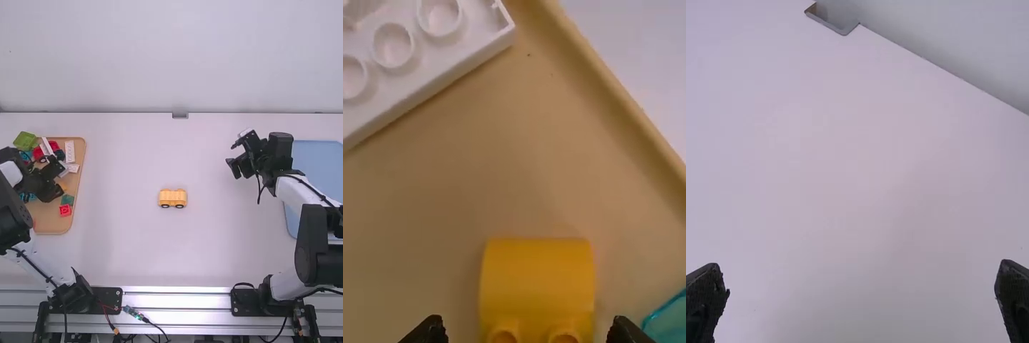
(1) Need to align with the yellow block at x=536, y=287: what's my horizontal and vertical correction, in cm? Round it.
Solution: 0 cm to the right; 2 cm up
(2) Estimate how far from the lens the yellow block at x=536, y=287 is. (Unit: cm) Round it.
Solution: 8 cm
